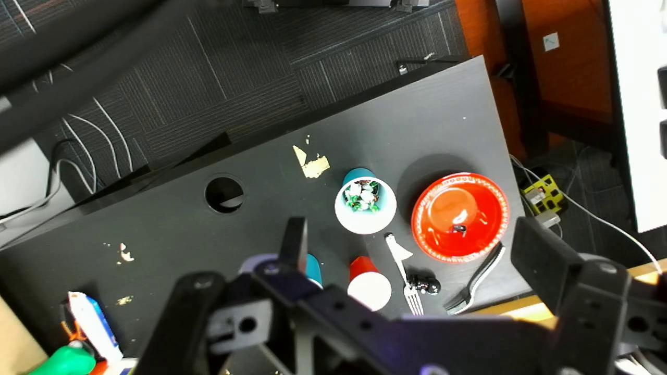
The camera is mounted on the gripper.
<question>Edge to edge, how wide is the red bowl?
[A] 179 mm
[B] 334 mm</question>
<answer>A</answer>
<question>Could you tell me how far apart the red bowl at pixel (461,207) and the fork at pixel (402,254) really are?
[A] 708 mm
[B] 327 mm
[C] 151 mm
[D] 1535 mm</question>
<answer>C</answer>
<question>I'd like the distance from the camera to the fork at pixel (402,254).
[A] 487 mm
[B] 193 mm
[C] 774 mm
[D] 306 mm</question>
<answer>C</answer>
